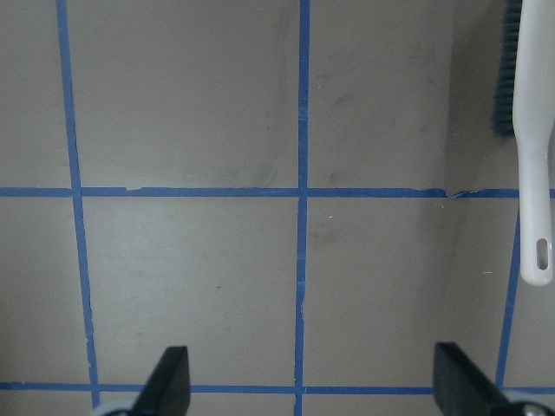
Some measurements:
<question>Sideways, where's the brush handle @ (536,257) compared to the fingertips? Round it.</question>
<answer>right: 22 cm</answer>
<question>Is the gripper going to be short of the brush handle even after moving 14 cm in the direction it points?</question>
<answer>yes</answer>
